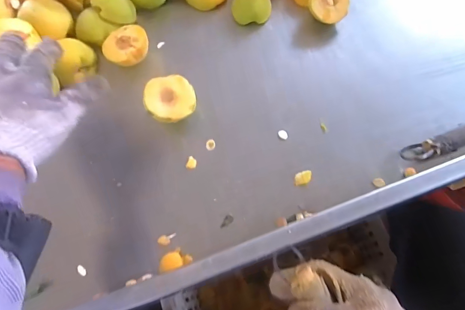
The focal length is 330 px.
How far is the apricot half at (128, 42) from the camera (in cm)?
46.8
